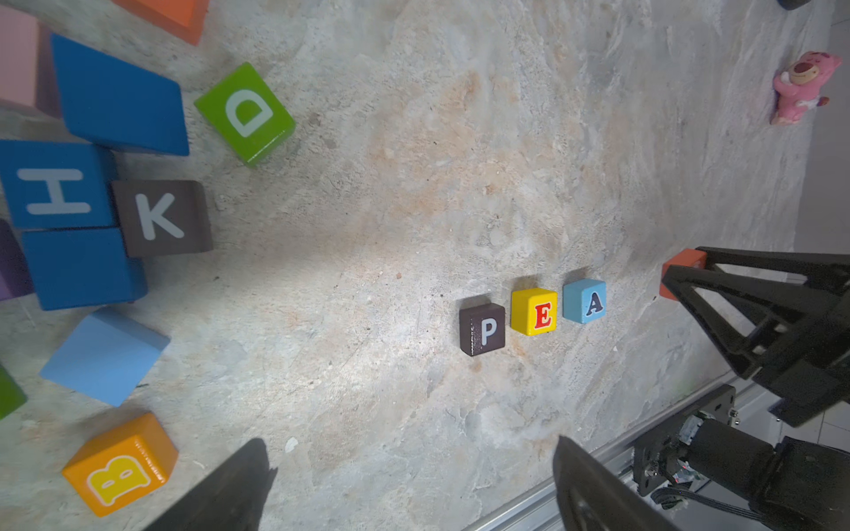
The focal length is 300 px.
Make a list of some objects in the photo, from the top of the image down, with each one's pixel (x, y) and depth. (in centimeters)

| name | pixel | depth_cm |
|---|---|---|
| dark blue block | [107, 100] | 11.0 |
| green letter block | [241, 107] | 13.0 |
| black letter block | [157, 217] | 12.5 |
| dark blue block | [68, 268] | 11.6 |
| light blue block | [585, 300] | 24.1 |
| yellow letter block | [534, 311] | 21.7 |
| black letter block | [482, 328] | 20.6 |
| light blue block | [104, 359] | 12.5 |
| yellow letter block | [121, 465] | 13.0 |

